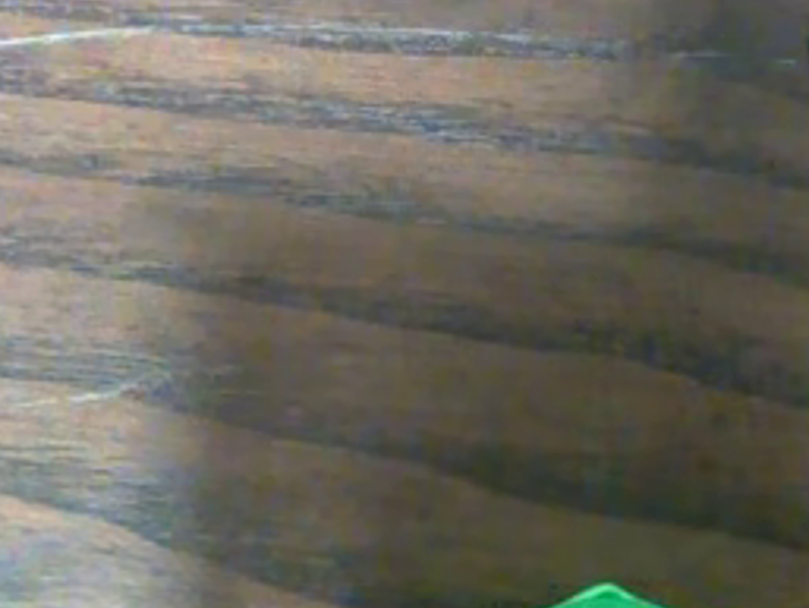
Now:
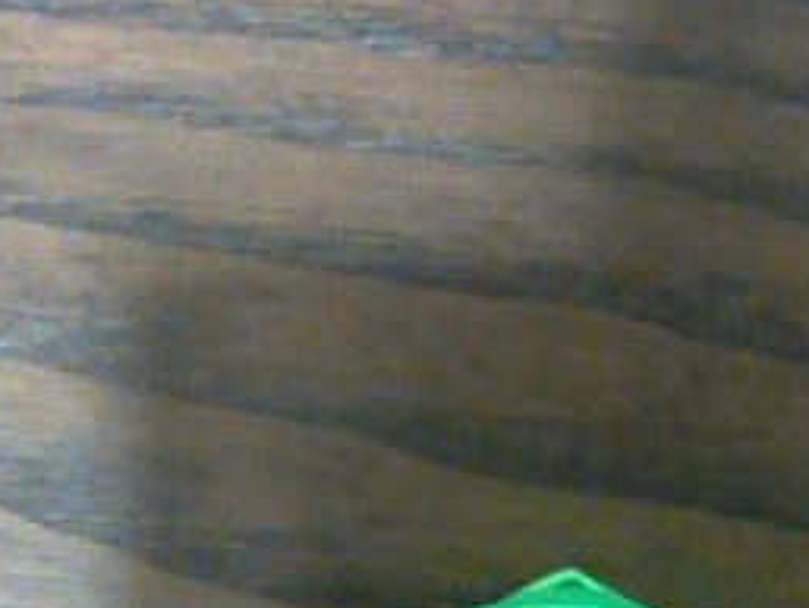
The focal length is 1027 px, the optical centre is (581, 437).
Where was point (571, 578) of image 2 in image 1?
[609, 590]
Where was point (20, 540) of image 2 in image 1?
[136, 555]
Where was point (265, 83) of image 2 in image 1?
[354, 169]
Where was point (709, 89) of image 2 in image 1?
[729, 177]
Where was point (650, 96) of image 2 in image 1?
[678, 182]
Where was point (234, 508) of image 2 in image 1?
[320, 529]
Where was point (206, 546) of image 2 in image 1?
[295, 561]
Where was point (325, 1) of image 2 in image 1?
[405, 101]
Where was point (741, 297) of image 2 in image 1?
[755, 352]
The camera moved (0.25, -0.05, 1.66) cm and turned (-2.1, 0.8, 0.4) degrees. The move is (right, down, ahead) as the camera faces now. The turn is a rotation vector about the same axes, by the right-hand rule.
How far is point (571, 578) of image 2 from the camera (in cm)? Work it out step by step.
Same point in image 1: (609, 590)
Lens distortion: small
Corrected for the turn = (609, 590) rotated by (2.1, -0.8, -0.4) degrees = (595, 552)
Disparity in y = 552 − 578 = -26 px
Pixels from centre = 552 − 437 = 115 px
Depth = (focal length × move down − pixels from centre × move ahead) ÷ disparity = (1027 × (-0.05) − 115 × 1.66) ÷ (-26) = (-51.35 − 190.9) ÷ (-26) = -242.25 ÷ (-26) = 9.3 cm
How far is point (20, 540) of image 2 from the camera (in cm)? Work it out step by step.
Same point in image 1: (136, 555)
Lens distortion: small
Corrected for the turn = (136, 555) rotated by (2.1, -0.8, -0.4) degrees = (121, 521)
Disparity in x = 121 − 20 = 101 px
Pixels from centre = 121 − 581 = -460 px
Depth = (focal length × move right − pixels from centre × move ahead) ÷ disparity = (1027 × 0.25 − (-460) × 1.66) ÷ 101 = (256.75 − (-763.6)) ÷ 101 = 1020.35 ÷ 101 = 10.1 cm
